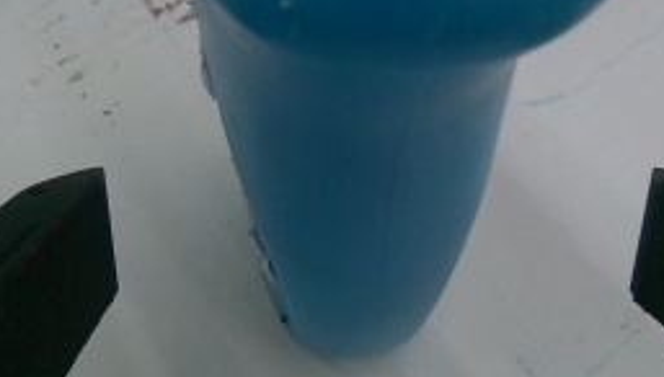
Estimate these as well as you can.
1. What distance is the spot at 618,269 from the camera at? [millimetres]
It's 182 millimetres away.
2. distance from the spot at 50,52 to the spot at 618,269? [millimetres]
roughly 224 millimetres
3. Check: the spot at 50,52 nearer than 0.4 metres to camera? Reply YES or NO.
YES
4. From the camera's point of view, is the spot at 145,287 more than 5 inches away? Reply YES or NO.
YES
